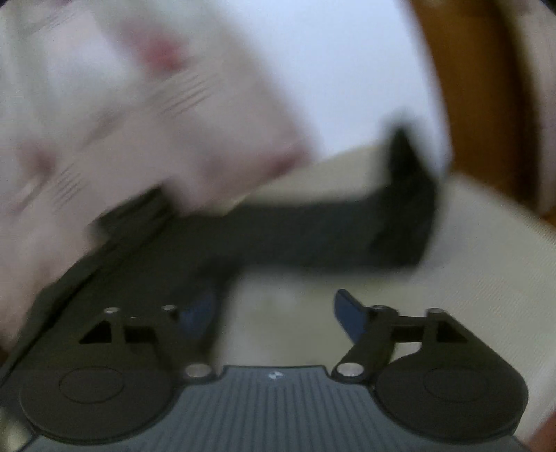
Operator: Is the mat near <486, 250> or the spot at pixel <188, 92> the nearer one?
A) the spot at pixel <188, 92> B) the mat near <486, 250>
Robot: B) the mat near <486, 250>
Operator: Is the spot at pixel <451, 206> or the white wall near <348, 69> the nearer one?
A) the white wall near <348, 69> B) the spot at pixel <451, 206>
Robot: B) the spot at pixel <451, 206>
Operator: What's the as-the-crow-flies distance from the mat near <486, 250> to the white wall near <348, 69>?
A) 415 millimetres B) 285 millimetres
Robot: A) 415 millimetres
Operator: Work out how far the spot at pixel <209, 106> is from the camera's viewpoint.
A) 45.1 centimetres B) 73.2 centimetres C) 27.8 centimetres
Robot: A) 45.1 centimetres
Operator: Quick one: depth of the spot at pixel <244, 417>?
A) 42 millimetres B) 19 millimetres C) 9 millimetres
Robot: A) 42 millimetres
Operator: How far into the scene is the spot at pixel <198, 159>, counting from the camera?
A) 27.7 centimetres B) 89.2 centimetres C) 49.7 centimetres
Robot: C) 49.7 centimetres
